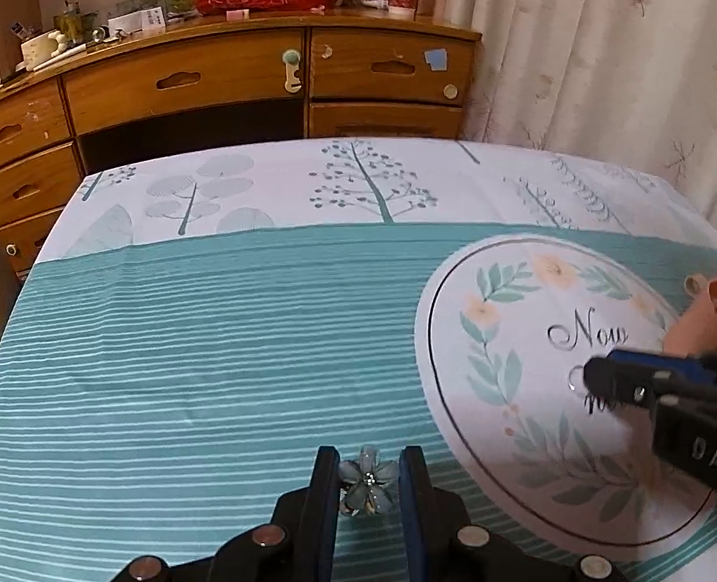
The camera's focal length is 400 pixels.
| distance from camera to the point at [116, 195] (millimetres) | 266 |
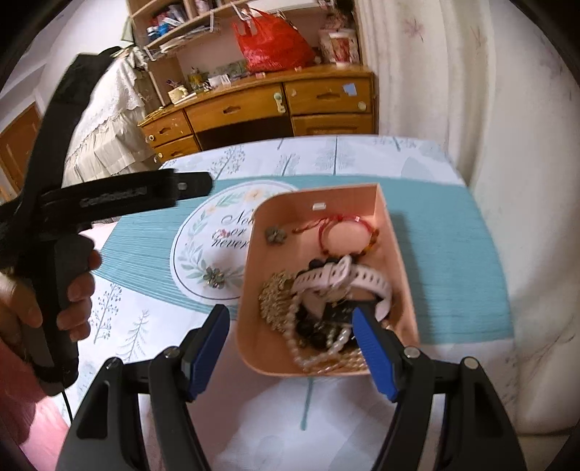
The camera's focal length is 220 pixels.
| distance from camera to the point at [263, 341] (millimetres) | 177 |
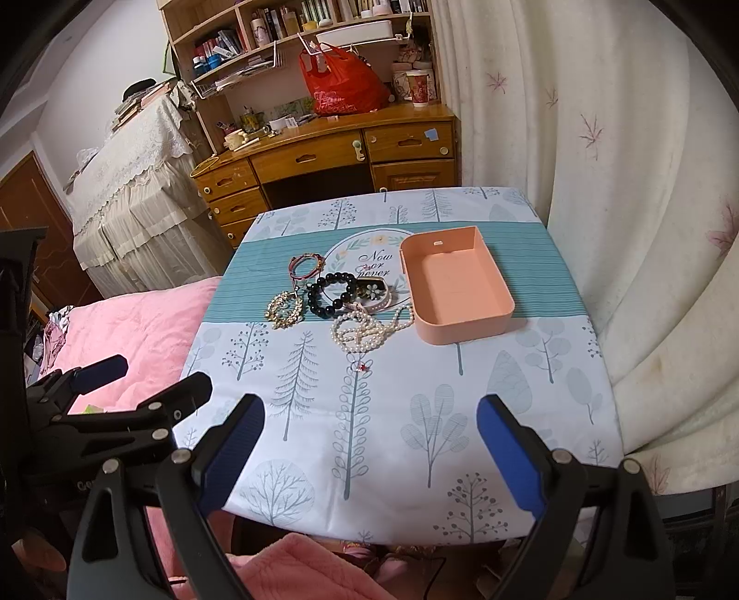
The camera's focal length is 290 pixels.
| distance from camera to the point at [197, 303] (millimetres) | 712 |
